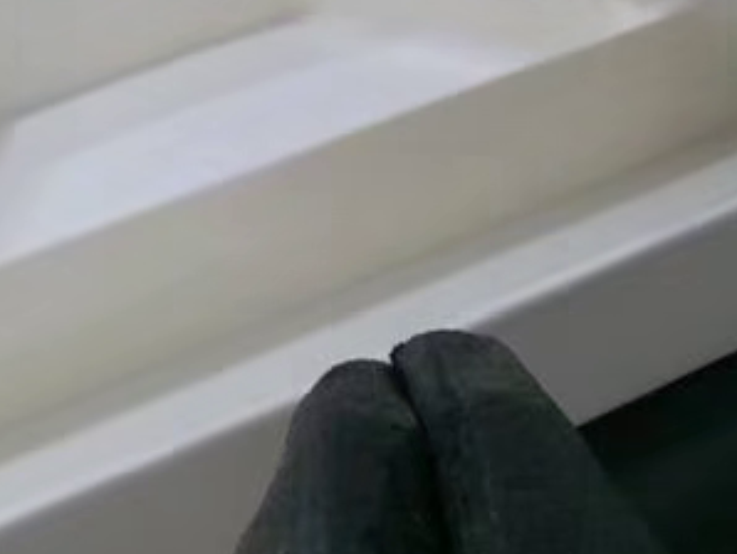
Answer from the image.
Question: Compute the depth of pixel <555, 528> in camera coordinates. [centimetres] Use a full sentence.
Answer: Pixel <555, 528> has a depth from the camera of 6.5 cm.

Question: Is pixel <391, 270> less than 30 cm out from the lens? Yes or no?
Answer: yes

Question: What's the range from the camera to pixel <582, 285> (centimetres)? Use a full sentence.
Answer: Relative to the camera, pixel <582, 285> sits at a depth of 12.6 cm.

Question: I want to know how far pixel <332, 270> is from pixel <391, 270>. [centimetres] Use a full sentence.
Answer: Measured point to point, pixel <332, 270> and pixel <391, 270> are 1.0 cm apart.

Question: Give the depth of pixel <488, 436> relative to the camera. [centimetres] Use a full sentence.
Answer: Seen from the camera, pixel <488, 436> lies at a depth of 7.4 cm.

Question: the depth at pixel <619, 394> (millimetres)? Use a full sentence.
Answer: Measured from the camera, pixel <619, 394> is 143 mm away.

